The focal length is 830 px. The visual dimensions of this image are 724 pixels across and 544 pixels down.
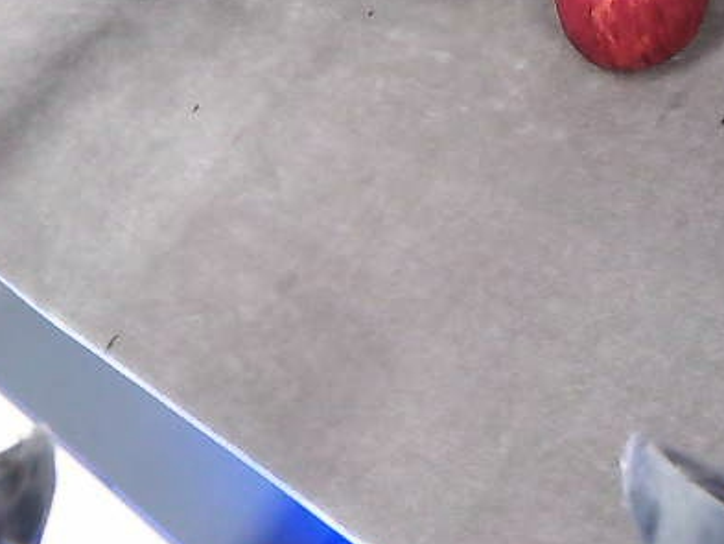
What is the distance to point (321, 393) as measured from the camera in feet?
1.302

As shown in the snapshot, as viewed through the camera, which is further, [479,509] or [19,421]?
[19,421]

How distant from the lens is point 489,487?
1.150 ft

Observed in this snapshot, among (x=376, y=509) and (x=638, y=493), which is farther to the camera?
(x=376, y=509)

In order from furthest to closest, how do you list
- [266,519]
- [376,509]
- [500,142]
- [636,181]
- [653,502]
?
[266,519]
[500,142]
[636,181]
[376,509]
[653,502]

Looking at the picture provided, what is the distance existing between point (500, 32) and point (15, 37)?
1.196 ft

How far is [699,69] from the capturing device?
0.415m

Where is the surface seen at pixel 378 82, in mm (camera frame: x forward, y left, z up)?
(479, -9, 109)

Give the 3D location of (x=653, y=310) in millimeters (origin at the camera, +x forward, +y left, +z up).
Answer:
(364, -127, -17)

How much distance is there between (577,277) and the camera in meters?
0.383

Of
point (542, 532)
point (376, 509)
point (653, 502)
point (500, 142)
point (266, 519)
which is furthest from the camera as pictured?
point (266, 519)

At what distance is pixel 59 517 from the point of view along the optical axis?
406 mm

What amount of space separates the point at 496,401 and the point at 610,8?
184 millimetres

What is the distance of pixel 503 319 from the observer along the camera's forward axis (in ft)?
1.261

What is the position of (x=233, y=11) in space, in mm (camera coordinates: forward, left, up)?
(550, 85, 170)

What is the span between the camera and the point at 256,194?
1.539 feet

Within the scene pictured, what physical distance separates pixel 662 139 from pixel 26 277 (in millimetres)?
363

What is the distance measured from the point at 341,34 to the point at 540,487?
0.298 meters

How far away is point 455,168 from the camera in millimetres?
433

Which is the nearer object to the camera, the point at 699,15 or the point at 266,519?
the point at 699,15

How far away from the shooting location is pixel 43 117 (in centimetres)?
56.2

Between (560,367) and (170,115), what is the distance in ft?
0.972

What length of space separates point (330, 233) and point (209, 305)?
0.076 meters
